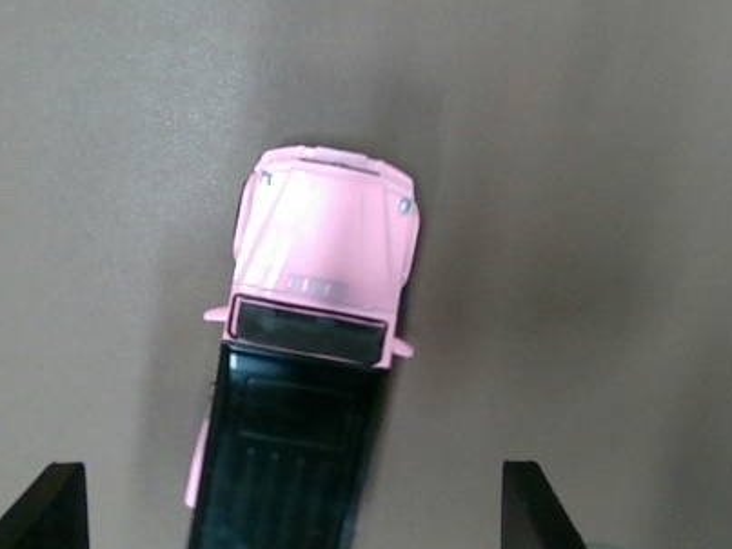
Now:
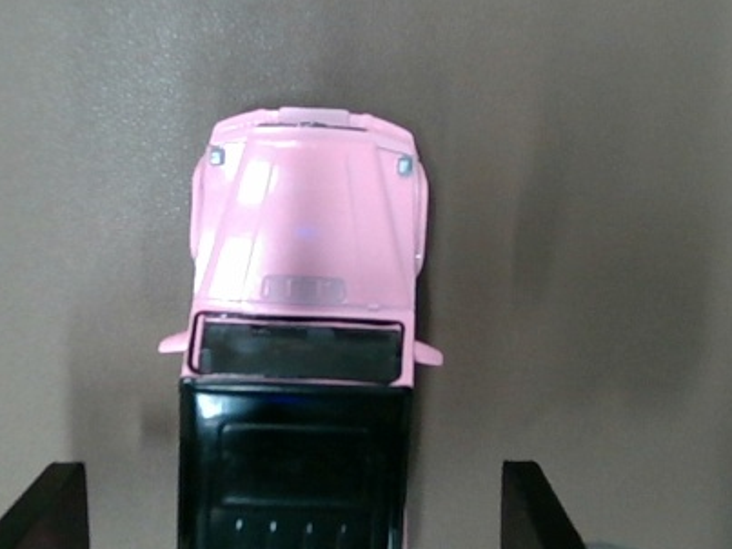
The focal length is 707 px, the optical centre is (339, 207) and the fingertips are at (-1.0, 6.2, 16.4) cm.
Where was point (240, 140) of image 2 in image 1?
[284, 169]
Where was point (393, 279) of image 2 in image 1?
[384, 289]
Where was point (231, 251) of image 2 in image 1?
[266, 252]
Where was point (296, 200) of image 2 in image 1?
[320, 221]
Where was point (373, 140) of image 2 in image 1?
[383, 183]
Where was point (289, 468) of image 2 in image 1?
[291, 416]
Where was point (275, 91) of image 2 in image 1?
[311, 128]
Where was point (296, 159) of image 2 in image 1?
[323, 190]
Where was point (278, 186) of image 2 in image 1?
[308, 208]
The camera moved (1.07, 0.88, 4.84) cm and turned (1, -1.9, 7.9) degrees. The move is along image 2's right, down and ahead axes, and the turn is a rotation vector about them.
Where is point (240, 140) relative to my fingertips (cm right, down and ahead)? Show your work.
Same point in image 1: (284, 169)
Lens distortion: small
Without the rotation = (284, 169) rotated by (-1, 1.9, -7.9) degrees = (304, 188)
Disparity in x = 304 - 240 = 64 px
Pixels from centre = 304 - 339 = -35 px
Depth = (focal length * move right - pixels from centre * move ahead) / disparity = (707 * 1.07 - (-35) * 4.84) / 64 = (756.49 - (-169.4)) / 64 = 925.89 / 64 = 14.5 cm
Right of the camera = (x - centre x) * depth / focal length = (240 - 339) * 14.5 / 707 = -2.0 cm
Down from the camera = (y - centre y) * depth / focal length = (140 - 207) * 14.5 / 707 = -1.4 cm
From the fingertips = (right, down, depth) - fingertips = (-2.0, -1.4, 14.5) - (-1.0, 6.2, 16.4) = (-1.0, -7.6, -1.9) cm
Between the fingers? no
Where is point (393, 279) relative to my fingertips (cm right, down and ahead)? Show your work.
Same point in image 1: (384, 289)
Lens distortion: small
Without the rotation = (384, 289) rotated by (-1, 1.9, -7.9) degrees = (419, 293)
Disparity in x = 419 - 393 = 26 px
Pixels from centre = 419 - 339 = 80 px
Depth = (focal length * move right - pixels from centre * move ahead) / disparity = (707 * 1.07 - 80 * 4.84) / 26 = (756.49 - 387.2) / 26 = 369.29 / 26 = 14.2 cm
Right of the camera = (x - centre x) * depth / focal length = (393 - 339) * 14.2 / 707 = 1.1 cm
Down from the camera = (y - centre y) * depth / focal length = (279 - 207) * 14.2 / 707 = 1.4 cm
From the fingertips = (right, down, depth) - fingertips = (1.1, 1.4, 14.2) - (-1.0, 6.2, 16.4) = (2.1, -4.8, -2.2) cm
Between the fingers? no
